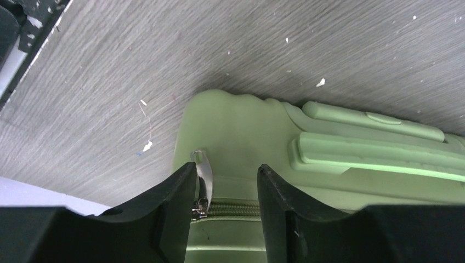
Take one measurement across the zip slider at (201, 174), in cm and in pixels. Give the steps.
Actual span: about 4.4 cm
Endpoints: (201, 150), (202, 217)
Apparent span = sqrt((202 - 201)^2 + (217 - 150)^2) = 67 px
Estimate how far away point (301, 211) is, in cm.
6.7
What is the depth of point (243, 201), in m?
0.150
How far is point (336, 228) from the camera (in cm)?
4.4
